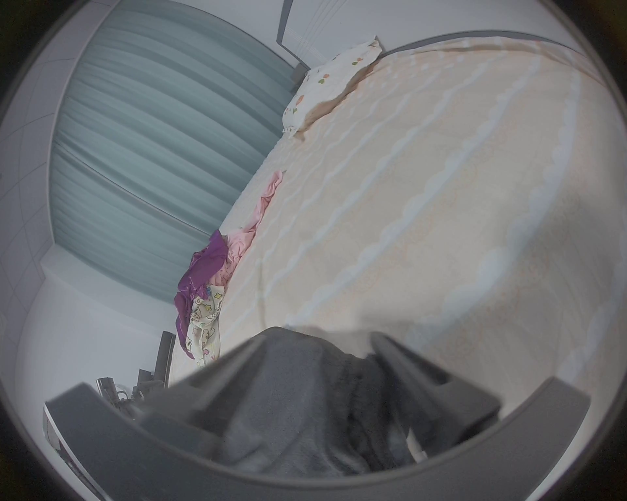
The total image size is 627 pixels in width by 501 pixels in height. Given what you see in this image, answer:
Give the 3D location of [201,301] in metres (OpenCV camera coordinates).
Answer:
(-0.293, 0.132, 0.387)

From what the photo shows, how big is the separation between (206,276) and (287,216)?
0.920 feet

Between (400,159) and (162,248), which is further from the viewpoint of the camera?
(162,248)

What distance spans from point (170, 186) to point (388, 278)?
1.853 metres

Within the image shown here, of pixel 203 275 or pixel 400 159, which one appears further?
pixel 203 275

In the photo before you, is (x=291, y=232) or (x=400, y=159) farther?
(x=291, y=232)

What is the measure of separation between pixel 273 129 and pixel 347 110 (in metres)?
1.180

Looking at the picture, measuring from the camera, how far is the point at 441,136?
12.5 cm

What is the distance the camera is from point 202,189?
4.384 ft

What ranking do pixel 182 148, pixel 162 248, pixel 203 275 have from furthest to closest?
pixel 162 248
pixel 182 148
pixel 203 275

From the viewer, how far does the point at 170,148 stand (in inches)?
40.09

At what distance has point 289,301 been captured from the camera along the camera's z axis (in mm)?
198

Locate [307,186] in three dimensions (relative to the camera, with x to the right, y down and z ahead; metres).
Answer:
(-0.011, -0.118, 0.297)

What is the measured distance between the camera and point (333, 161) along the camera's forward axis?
264 millimetres

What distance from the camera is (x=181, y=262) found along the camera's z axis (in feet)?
5.725

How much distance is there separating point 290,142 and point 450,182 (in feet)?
2.187

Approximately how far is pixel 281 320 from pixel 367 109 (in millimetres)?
397

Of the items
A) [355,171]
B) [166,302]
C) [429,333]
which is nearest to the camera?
[429,333]

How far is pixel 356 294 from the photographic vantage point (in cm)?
13.7

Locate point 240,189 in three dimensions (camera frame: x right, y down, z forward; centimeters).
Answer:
(-67.4, -56.8, 144.1)

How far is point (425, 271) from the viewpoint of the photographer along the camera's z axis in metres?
0.102

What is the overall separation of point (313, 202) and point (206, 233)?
1.780m

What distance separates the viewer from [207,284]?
1.312 ft
